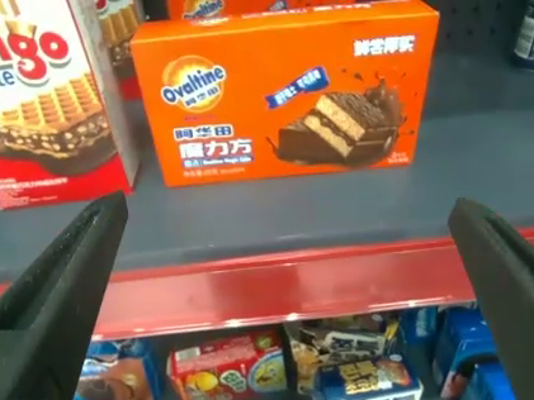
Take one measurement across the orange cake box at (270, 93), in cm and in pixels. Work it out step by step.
Real span ≈ 17.1 cm
Edge pixels: (144, 106), (426, 79)
Apparent span = √((426 - 144)² + (106 - 79)²) = 283 px
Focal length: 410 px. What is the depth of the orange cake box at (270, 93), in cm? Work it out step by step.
Distance = focal length × real span / apparent span = 410 × 17.1 / 283 = 24.8 cm
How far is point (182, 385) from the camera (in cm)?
55.7
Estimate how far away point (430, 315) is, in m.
0.58
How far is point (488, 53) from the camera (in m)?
0.43
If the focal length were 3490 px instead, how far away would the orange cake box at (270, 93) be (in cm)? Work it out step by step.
Distance = focal length × real span / apparent span = 3490 × 17.1 / 283 = 210.9 cm
